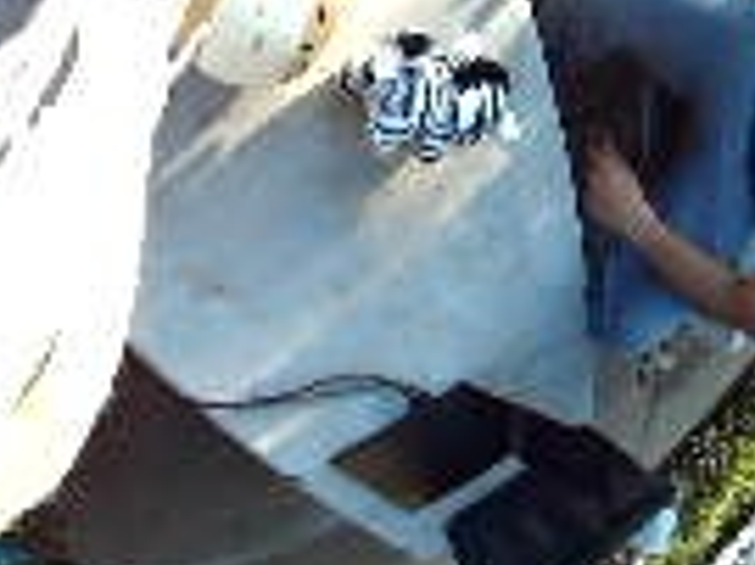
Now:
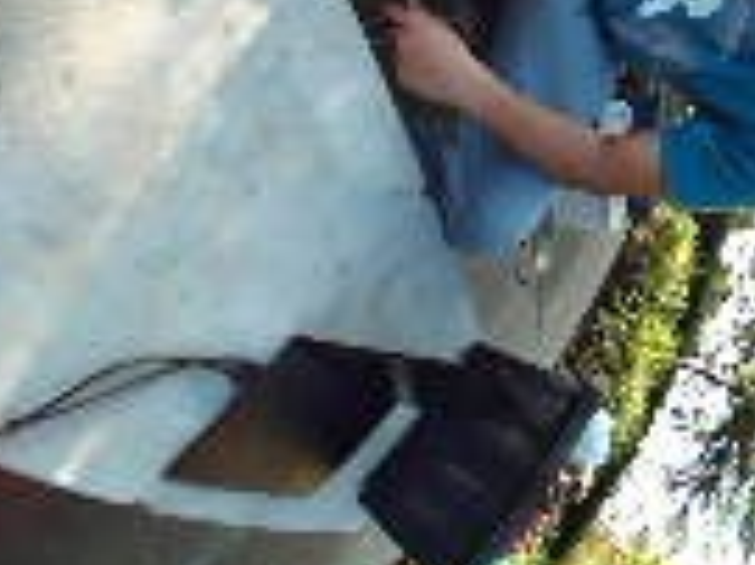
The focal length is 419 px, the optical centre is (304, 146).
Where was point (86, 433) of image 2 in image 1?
[296, 417]
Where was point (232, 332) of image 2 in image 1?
[424, 370]
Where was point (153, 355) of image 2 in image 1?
[370, 374]
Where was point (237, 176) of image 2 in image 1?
[464, 265]
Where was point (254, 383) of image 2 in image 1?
[421, 409]
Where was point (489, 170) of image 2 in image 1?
[636, 283]
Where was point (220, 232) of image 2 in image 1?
[442, 300]
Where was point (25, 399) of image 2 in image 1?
[272, 386]
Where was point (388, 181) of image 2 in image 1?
[560, 279]
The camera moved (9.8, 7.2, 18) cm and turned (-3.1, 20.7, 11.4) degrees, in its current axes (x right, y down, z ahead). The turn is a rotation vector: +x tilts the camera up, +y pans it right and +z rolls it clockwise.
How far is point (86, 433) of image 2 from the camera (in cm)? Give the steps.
Match in image 1: (296, 417)
Lens distortion: too large to triangulate
Depth by eye ≈ 35.3 cm
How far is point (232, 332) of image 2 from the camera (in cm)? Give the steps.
Match in image 1: (424, 370)
Lens distortion: too large to triangulate
Depth by eye ≈ 42.8 cm
